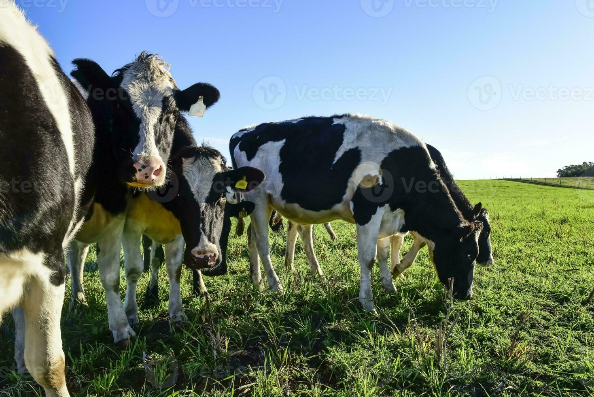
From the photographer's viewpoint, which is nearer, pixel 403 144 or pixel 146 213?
pixel 146 213

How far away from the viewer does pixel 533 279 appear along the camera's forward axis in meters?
5.95

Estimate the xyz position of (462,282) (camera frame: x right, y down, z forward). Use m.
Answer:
(2.18, 1.10, 5.16)

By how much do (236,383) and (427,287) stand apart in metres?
3.30

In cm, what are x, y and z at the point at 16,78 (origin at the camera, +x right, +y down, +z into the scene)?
(-159, -68, 223)

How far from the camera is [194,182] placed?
13.5ft

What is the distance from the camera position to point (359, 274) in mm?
6082

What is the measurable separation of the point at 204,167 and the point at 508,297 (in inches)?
167

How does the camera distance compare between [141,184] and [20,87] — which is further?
[141,184]

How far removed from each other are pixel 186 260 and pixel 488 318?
3.51 metres

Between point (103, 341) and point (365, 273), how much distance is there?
304cm

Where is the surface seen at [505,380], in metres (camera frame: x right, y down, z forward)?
(1.73, 1.51, 3.26)

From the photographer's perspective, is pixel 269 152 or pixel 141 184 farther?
pixel 269 152

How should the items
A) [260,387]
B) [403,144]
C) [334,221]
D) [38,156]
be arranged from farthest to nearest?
[334,221], [403,144], [260,387], [38,156]

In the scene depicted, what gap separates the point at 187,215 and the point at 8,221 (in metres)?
2.08

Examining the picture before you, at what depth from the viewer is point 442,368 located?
338 cm

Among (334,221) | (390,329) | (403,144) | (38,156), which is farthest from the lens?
(334,221)

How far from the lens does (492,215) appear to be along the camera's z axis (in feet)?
43.8

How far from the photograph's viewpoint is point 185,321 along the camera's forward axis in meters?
4.33

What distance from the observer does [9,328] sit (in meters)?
4.20

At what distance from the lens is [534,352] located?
3742 millimetres

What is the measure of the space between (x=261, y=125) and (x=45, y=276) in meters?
4.99

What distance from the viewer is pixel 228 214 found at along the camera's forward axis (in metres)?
5.51
